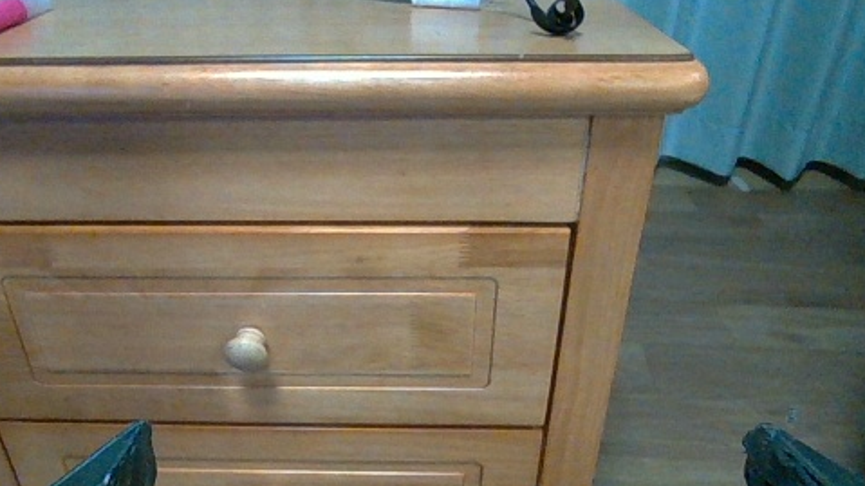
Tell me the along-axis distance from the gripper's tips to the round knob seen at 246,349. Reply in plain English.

In the gripper's forward direction, the gap from the tips to the round knob seen at 246,349 measures 265 mm.

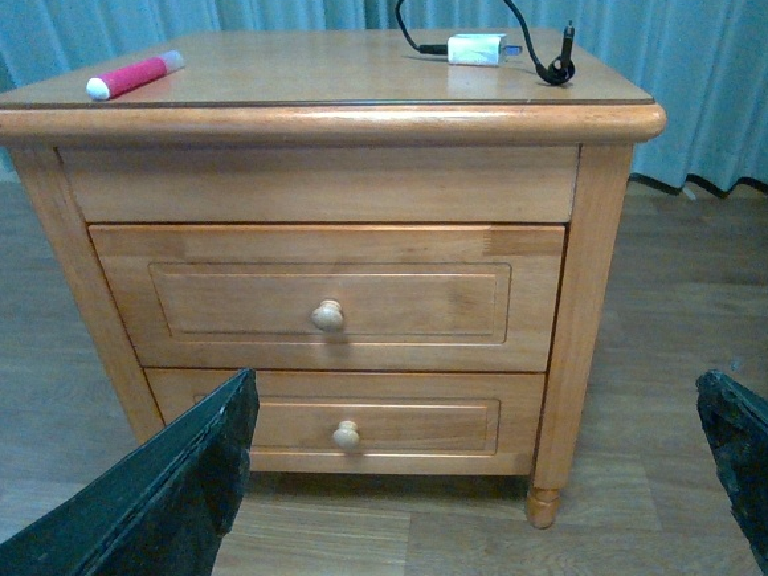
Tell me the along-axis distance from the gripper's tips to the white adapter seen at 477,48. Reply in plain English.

In the gripper's forward direction, the gap from the tips to the white adapter seen at 477,48 measures 408 mm.

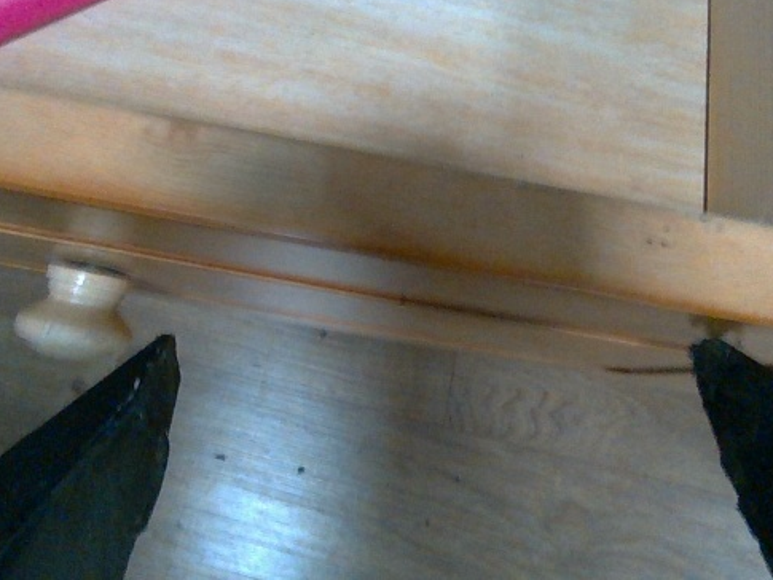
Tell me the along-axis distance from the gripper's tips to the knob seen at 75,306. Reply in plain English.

In the gripper's forward direction, the gap from the tips to the knob seen at 75,306 measures 34 mm.

